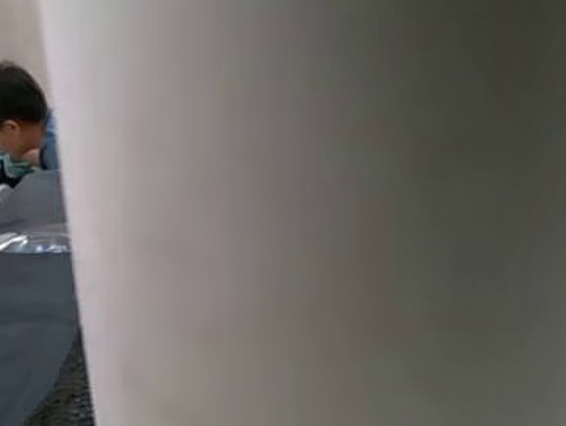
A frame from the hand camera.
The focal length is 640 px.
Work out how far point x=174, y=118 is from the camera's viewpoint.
roughly 4.4 centimeters
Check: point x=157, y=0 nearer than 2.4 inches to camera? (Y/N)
Y
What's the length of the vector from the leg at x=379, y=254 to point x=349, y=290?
roughly 0.3 centimeters
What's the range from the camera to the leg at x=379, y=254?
roughly 4.5 centimeters
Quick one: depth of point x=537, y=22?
roughly 3.9 centimeters
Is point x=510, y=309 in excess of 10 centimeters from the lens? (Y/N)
N
